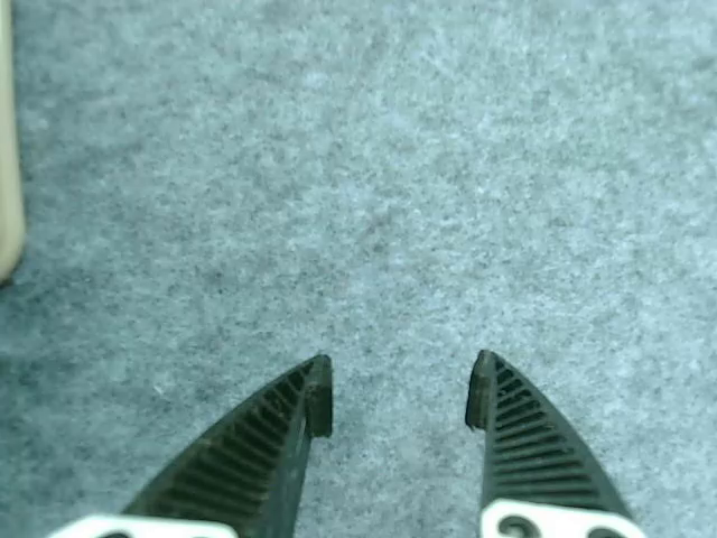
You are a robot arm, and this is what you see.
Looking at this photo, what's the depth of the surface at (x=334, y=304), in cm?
13.6 centimetres
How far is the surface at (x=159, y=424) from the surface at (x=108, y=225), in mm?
52 millimetres
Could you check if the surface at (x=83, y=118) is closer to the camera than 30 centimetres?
yes
